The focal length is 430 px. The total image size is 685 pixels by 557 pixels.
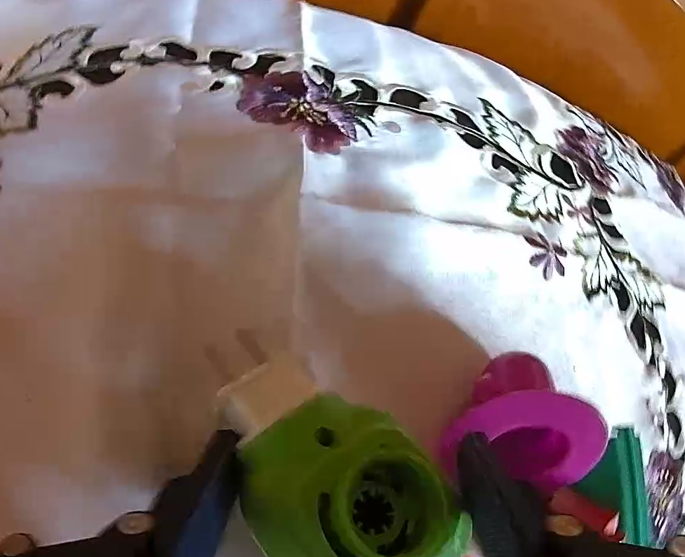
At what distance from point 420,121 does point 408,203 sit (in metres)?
0.06

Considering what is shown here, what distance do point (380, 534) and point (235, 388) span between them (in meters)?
0.05

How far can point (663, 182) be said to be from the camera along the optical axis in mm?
322

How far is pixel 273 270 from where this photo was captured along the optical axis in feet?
0.49

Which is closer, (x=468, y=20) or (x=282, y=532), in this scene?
(x=282, y=532)

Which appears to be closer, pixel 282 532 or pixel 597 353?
pixel 282 532

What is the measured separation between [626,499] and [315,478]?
0.400 ft

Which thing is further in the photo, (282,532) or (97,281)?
(97,281)

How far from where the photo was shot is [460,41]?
329 mm

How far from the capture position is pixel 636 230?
25.6cm

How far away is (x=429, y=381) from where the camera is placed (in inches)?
5.91

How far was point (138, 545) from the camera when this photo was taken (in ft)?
0.20

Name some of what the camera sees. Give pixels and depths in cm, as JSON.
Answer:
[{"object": "magenta spool", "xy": [528, 432], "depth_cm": 12.4}]

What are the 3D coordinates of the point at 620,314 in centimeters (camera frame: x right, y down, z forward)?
(16.0, 1.7, 21.1)

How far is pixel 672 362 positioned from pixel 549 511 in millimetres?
219

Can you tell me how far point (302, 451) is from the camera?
94 mm

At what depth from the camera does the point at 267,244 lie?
0.15 m

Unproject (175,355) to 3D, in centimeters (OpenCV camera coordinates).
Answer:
(-5.2, 2.3, 12.4)
